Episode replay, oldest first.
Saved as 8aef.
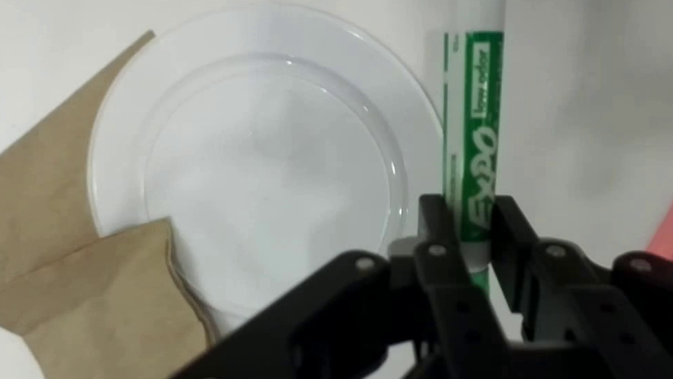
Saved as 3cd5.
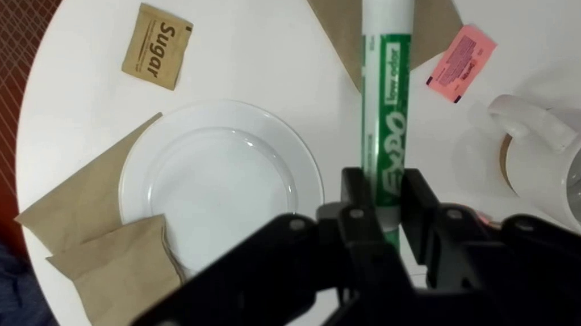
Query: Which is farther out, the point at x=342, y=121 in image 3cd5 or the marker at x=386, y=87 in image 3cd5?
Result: The point at x=342, y=121 in image 3cd5.
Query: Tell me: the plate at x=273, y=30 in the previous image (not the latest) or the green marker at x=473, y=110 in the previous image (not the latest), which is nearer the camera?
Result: The nearer one is the green marker.
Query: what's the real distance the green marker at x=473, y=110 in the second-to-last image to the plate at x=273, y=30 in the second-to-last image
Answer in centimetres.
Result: Looks like 13.0 cm.
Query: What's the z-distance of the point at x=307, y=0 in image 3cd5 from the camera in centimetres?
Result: It's 35.3 cm away.
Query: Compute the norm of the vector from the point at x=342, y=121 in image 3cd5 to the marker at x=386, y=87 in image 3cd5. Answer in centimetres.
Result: I'd say 22.3 cm.
